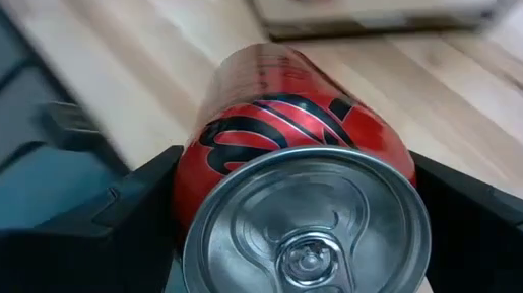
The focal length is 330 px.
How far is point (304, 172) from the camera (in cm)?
6.9
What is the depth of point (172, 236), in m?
0.08
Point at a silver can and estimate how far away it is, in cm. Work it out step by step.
Location: (311, 225)
Edge pixels: (195, 219), (428, 219)
Size in pixels = 428 - 195 = 233 px
Real size ~ 5.2 cm
Distance = focal length * real size / size in pixels = 330 * 5.2 / 233 = 7.4 cm
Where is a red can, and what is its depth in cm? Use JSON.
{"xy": [276, 106], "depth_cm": 7.5}
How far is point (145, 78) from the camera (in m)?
0.37
